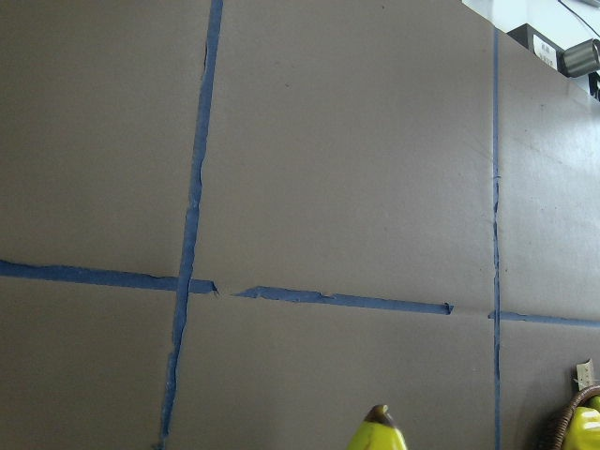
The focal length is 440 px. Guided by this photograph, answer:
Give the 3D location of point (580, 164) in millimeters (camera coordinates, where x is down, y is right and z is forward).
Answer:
(-102, 455, 705)

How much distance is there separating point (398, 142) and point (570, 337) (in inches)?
16.02

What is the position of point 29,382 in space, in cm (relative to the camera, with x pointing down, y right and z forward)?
(9.2, -16.0, 25.6)

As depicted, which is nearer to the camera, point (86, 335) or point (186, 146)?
point (86, 335)

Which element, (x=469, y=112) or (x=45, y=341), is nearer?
(x=45, y=341)

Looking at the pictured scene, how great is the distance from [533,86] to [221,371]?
1.989 ft

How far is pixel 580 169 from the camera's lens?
0.703 m

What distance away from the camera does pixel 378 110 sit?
17.77 inches

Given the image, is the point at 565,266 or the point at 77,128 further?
the point at 565,266

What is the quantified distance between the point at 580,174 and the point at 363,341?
52.8 centimetres

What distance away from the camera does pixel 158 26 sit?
32.7cm

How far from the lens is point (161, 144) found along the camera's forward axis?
0.318 metres

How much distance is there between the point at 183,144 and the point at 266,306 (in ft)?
0.464

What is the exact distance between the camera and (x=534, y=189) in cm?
61.3

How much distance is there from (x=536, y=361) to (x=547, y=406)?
63mm

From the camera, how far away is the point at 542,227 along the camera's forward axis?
0.613m

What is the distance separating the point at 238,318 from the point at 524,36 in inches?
27.55

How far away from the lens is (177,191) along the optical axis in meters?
0.321

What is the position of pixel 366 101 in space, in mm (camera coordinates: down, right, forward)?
(-128, 67, 443)

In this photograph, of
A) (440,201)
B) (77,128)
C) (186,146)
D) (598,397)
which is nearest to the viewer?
(77,128)

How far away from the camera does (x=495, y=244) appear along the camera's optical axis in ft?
1.782

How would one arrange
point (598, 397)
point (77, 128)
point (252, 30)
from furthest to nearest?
point (598, 397)
point (252, 30)
point (77, 128)

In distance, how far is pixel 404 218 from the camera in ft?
1.492
